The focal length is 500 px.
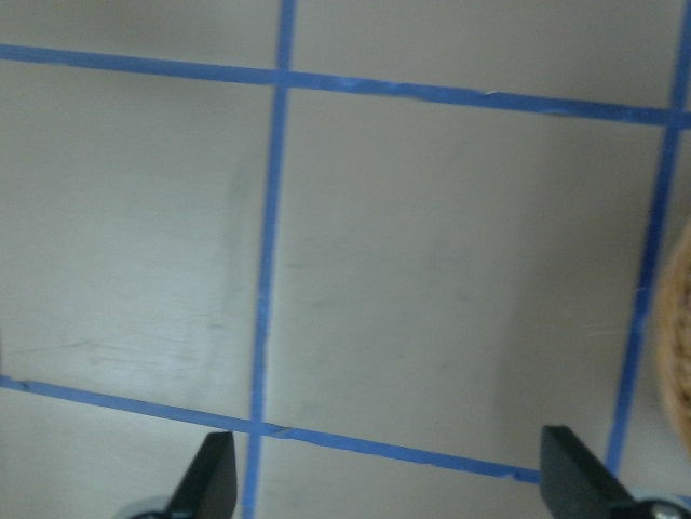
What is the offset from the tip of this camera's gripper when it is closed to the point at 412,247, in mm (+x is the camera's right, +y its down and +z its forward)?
(28, -66, 160)

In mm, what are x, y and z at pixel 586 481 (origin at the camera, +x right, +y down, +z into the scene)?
(55, 53, 117)

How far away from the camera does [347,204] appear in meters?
0.321

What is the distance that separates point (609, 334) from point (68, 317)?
36.7 centimetres

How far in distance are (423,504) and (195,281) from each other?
21.9cm

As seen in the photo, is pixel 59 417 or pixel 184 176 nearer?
pixel 184 176

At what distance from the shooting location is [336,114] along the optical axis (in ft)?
1.029

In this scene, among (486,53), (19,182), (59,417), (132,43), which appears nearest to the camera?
(486,53)

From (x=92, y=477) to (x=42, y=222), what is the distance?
0.193 metres

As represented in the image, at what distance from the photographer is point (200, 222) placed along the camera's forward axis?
335 mm

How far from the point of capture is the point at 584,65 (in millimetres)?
292

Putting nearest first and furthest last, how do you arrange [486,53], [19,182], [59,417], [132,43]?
1. [486,53]
2. [132,43]
3. [19,182]
4. [59,417]

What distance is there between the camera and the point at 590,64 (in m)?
0.291

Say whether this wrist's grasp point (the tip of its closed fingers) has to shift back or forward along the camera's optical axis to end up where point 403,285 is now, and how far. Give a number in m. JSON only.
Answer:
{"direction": "forward", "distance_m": 0.164}

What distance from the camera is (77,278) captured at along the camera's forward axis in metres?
0.352

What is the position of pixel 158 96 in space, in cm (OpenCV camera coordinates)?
(-12.7, -10.4, 32.6)

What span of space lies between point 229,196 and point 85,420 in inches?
7.93

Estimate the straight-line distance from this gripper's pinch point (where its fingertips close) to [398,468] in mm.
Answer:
203

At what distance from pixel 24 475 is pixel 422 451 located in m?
0.306

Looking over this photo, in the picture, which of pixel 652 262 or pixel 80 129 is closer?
pixel 652 262

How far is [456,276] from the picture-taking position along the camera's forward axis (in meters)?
0.319

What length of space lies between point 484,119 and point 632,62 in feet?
0.291

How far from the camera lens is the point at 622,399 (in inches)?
12.44

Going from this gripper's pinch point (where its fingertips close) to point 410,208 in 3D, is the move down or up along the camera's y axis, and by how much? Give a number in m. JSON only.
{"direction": "up", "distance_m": 0.090}

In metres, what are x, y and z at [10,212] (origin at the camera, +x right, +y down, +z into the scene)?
(-0.242, -0.031, 0.352)

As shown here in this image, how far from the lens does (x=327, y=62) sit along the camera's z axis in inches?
12.20

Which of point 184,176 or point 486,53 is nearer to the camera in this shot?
point 486,53
